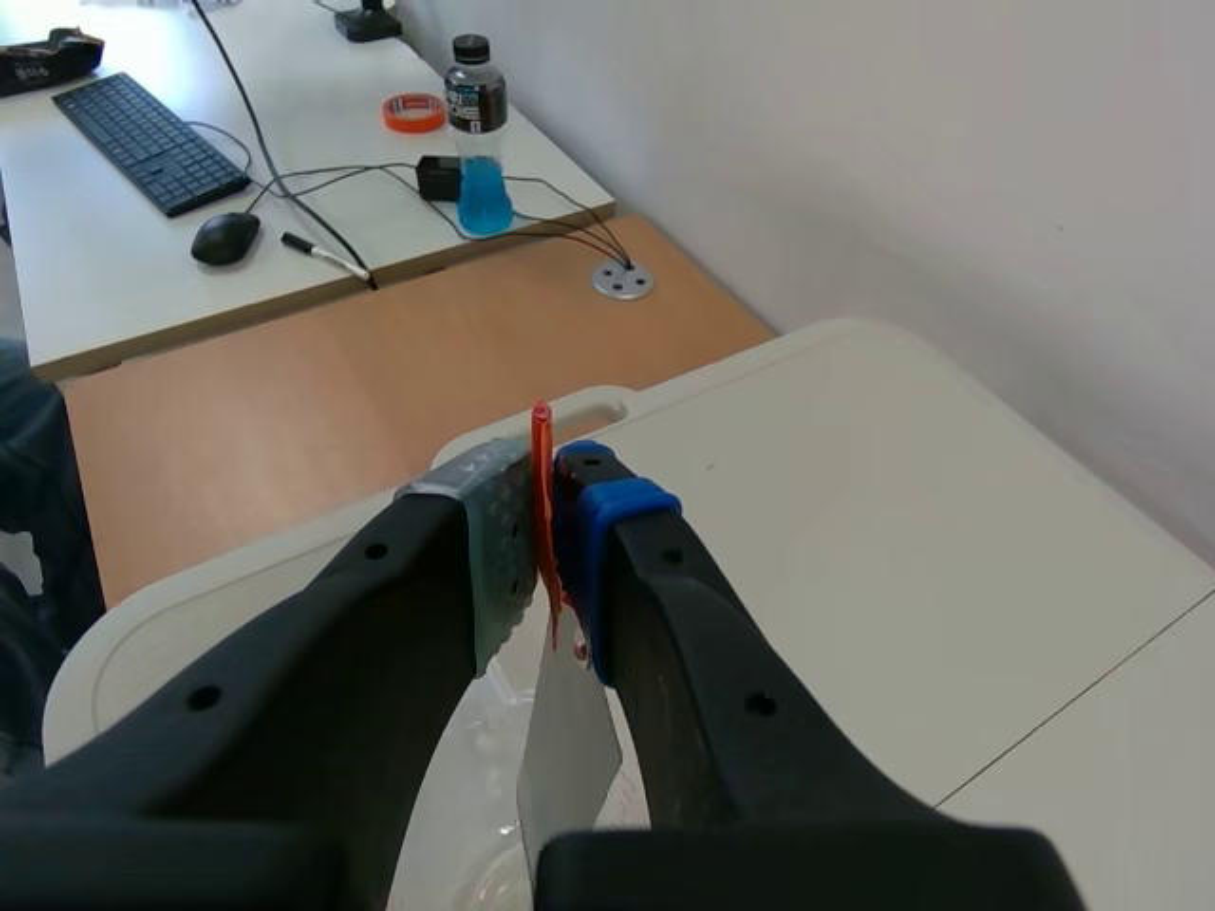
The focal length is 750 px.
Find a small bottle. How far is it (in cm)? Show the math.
Pixel: (479, 109)
Opposite edges: (453, 136), (501, 132)
Size in pixels = sqrt((501 - 453)^2 + (136 - 132)^2) = 48 px
True size ≈ 5.5 cm
Distance = focal length * true size / size in pixels = 750 * 5.5 / 48 = 85.9 cm
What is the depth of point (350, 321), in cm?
82.7
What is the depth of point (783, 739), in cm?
6.2
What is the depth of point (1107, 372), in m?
0.543
